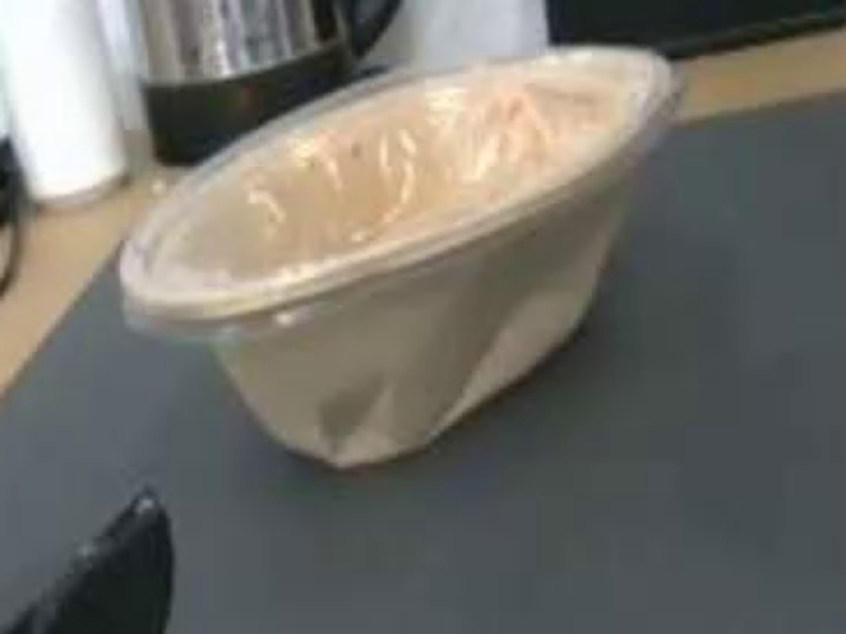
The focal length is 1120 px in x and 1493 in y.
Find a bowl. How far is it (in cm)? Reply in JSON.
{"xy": [387, 257], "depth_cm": 30.5}
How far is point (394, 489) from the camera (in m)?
0.35
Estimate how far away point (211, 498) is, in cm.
36.8
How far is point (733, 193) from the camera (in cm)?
52.1
